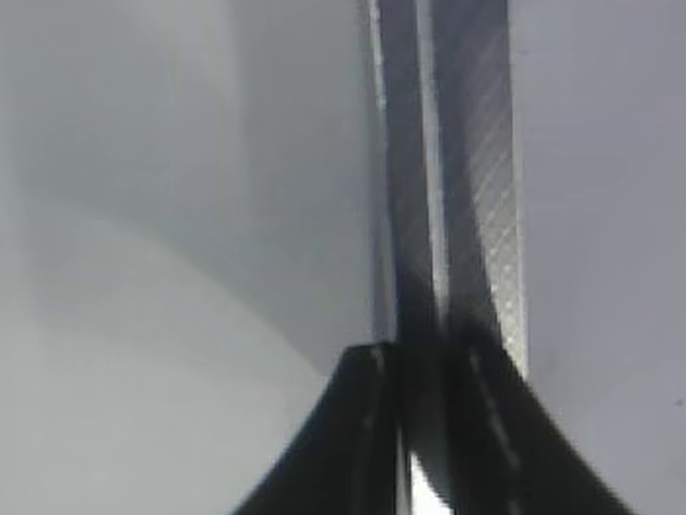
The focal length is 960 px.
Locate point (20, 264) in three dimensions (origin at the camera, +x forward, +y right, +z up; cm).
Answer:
(13.7, -4.4, -0.1)

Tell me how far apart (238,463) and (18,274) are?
0.044 m

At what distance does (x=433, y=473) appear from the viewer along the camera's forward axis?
0.458ft

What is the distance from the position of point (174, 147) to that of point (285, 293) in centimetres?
2.7

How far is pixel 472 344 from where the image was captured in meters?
0.114

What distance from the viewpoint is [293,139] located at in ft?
0.439

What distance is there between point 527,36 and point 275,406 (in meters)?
0.067

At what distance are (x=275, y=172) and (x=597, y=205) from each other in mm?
48

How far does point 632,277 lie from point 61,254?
8.4cm

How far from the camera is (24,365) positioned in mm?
144

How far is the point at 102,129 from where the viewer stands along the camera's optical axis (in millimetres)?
130

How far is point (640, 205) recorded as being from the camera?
0.464 feet

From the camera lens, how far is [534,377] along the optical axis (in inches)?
5.96

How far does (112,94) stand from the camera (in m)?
0.129

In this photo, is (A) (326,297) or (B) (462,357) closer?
(B) (462,357)

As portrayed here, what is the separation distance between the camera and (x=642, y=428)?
6.18 inches

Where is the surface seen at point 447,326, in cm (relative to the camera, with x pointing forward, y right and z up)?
(13.2, 1.4, -0.9)

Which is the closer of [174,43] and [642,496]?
[174,43]

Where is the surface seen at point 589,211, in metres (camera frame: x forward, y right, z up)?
(0.141, 0.037, 0.007)
